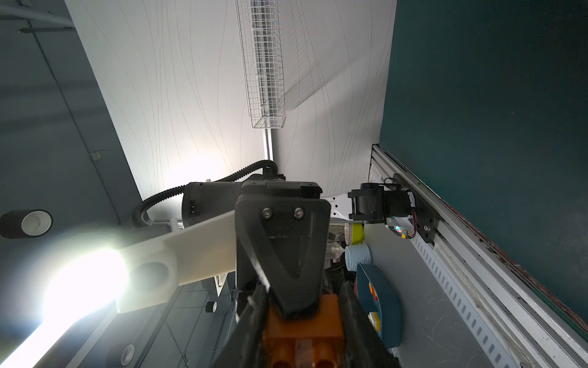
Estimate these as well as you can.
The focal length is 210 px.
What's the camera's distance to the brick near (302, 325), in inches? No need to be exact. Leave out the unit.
3

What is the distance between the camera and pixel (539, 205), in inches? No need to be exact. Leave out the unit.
9

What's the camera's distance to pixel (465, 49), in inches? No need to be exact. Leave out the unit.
13

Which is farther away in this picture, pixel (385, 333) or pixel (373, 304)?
pixel (373, 304)

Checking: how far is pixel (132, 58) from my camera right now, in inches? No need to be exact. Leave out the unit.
24

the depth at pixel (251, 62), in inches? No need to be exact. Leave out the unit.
24

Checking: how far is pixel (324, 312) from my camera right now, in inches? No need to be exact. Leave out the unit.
3

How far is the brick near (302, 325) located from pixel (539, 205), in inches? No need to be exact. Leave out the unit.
12

